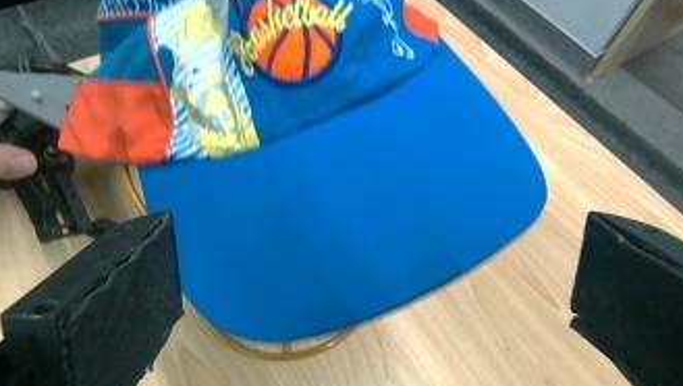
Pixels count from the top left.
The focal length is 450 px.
How much farther from the camera is the surface at (493, 312) than the surface at (216, 254)? Round it. Don't use digits.

Twenty-two centimetres.

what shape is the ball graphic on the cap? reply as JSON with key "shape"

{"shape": "round"}

Who is nearer to the camera, the surface at (627, 360) or the cap near (335, 160)?

The surface at (627, 360).

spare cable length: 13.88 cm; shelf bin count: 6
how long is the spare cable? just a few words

13.88 cm

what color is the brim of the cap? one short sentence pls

The brim is blue.

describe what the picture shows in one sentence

A colourful cap with a wide brim sits on a light wood-grain surface, with dark gripper fingers at the left and right edges and part of a person's finger at the far left.

